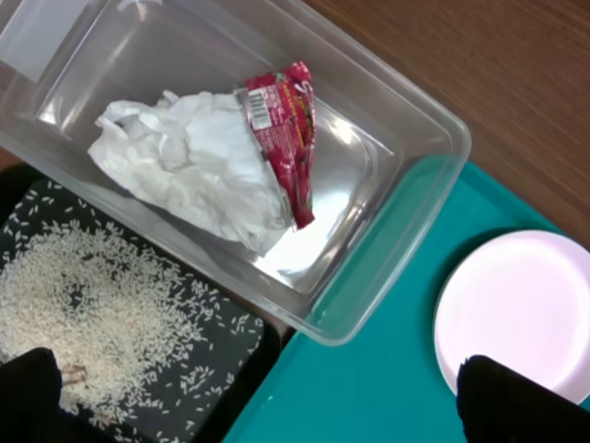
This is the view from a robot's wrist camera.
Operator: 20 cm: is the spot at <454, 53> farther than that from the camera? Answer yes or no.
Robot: yes
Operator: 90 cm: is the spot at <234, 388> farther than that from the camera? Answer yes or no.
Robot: no
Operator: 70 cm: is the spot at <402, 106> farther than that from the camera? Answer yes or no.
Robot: no
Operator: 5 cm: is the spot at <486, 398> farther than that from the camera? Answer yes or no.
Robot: yes
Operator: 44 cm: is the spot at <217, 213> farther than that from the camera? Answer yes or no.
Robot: no
